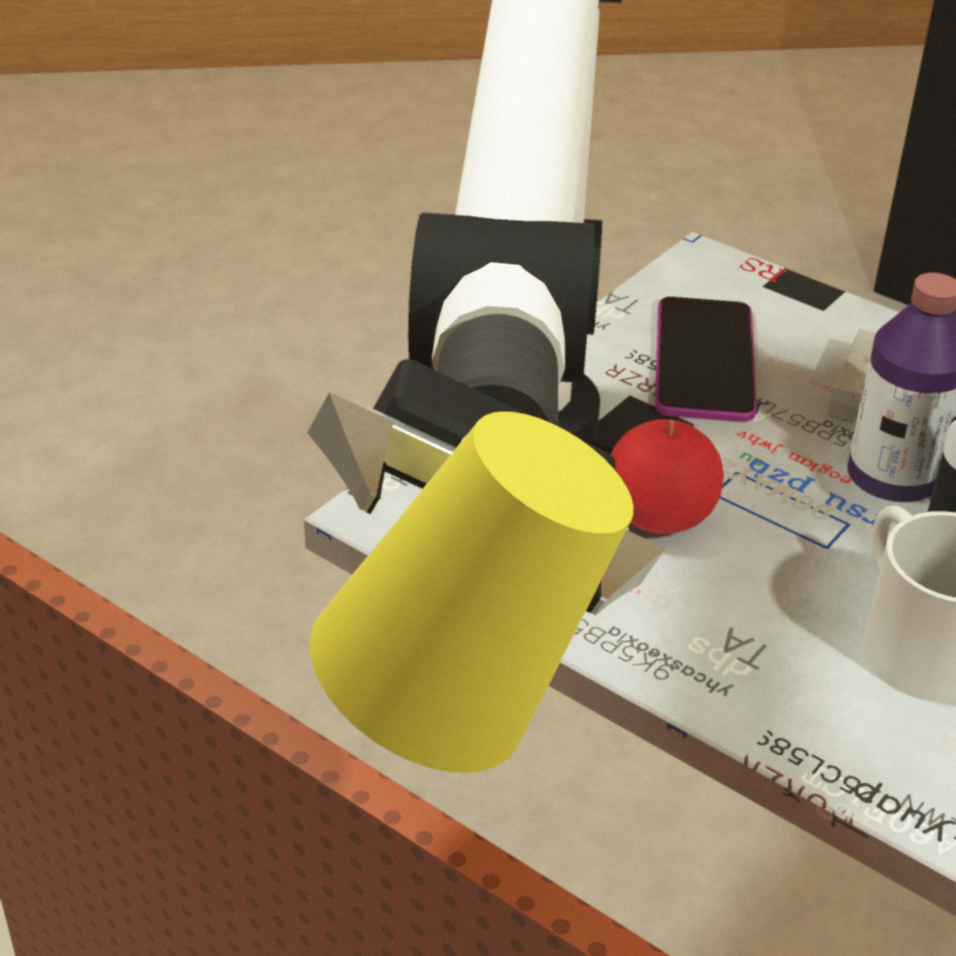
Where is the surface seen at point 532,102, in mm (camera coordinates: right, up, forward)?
(28, 193, 846)

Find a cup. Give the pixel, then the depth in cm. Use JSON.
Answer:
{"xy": [473, 596], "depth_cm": 56.5}

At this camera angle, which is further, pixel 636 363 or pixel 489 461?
pixel 636 363

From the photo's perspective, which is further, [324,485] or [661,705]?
[324,485]

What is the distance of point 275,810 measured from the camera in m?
0.74

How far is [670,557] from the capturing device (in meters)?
1.10

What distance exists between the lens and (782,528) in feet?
3.70

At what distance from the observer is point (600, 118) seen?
3.51m

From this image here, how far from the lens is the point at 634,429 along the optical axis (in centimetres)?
110.2

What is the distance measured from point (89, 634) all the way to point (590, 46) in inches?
16.48

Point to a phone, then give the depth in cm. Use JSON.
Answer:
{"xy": [705, 359], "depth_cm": 126.7}

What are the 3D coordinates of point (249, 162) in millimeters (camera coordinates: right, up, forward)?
(-462, 636, 3316)

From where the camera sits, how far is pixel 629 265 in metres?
3.05

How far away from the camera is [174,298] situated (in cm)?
292.1

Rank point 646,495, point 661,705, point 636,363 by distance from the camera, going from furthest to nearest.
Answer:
1. point 636,363
2. point 646,495
3. point 661,705

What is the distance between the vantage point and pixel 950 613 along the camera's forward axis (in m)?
0.96

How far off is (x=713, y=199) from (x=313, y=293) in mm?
848

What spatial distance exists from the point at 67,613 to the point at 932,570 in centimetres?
54.9

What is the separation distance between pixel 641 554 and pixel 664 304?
2.283 feet
